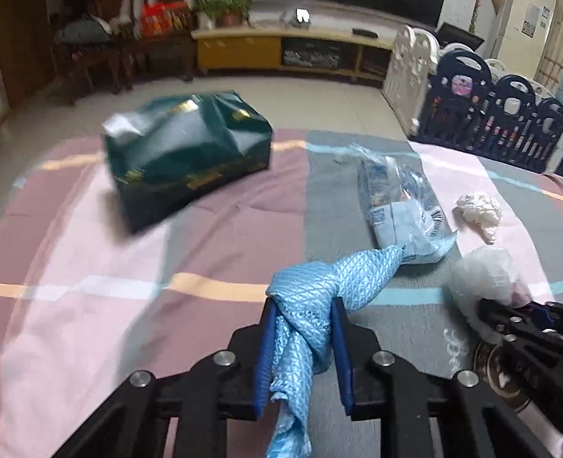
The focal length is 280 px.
camera range to point [326, 40]: 1691 mm
camera range to point [252, 345]: 82 mm
camera range to point [66, 242]: 218 mm
camera range to point [99, 81]: 1986 mm
camera range to point [340, 154]: 322 mm
